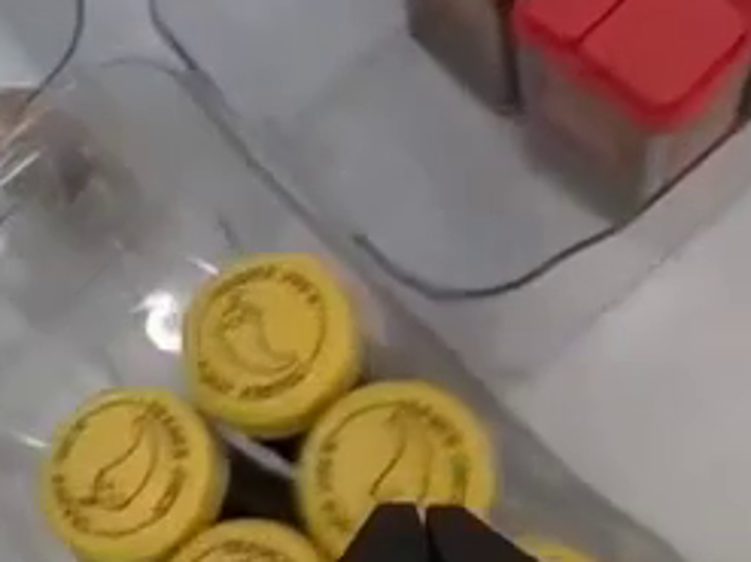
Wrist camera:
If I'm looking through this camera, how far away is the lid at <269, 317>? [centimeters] about 26.7 centimeters
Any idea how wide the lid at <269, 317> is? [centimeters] about 4.9 centimeters
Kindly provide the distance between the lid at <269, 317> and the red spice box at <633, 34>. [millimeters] about 139 millimeters
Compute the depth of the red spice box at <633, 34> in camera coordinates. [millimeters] about 293 millimeters
